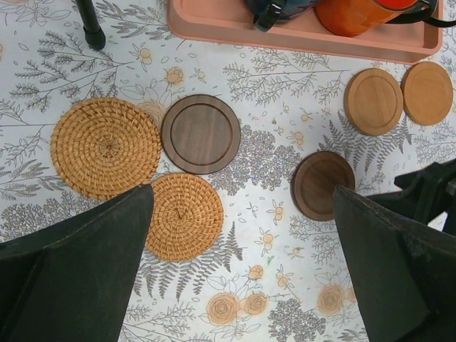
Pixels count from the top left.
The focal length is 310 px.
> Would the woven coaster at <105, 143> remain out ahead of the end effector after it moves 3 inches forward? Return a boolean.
true
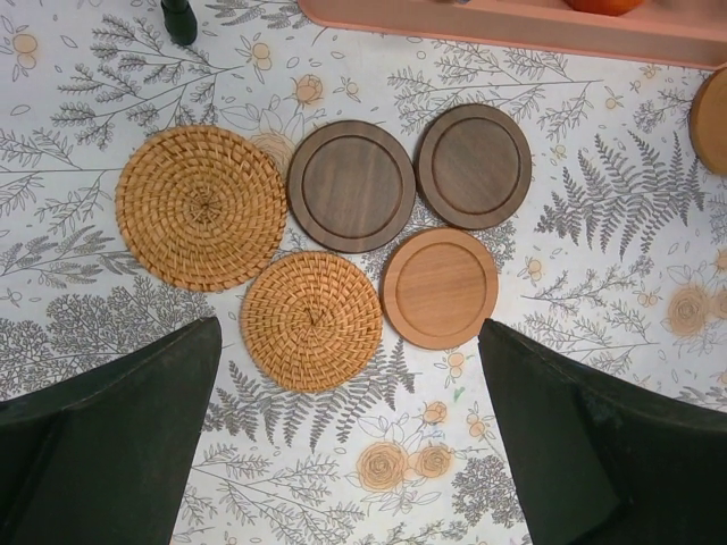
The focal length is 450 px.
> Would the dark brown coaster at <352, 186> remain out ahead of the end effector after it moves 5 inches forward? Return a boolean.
true
